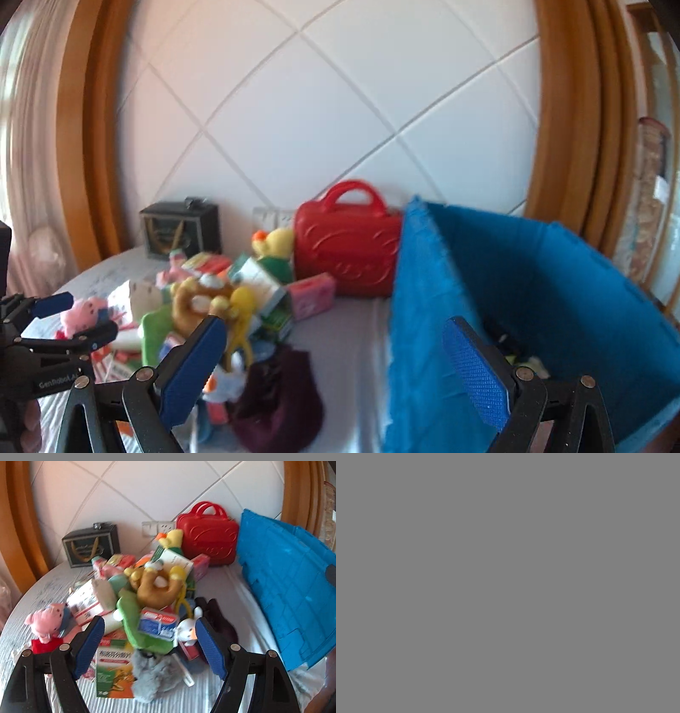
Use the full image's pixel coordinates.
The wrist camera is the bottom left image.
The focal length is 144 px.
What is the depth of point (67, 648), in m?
0.069
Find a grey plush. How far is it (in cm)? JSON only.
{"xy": [156, 676], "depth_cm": 23.7}
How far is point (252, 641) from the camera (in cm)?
31.0
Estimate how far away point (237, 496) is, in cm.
54.2
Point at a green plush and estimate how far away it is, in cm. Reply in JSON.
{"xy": [135, 621], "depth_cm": 30.2}
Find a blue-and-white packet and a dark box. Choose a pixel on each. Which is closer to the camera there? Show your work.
Blue-and-white packet: pixel (156, 625), depth ~ 29.3 cm
Dark box: pixel (92, 544), depth ~ 62.0 cm
Comparison: 29.3 < 62.0
Closer: blue-and-white packet
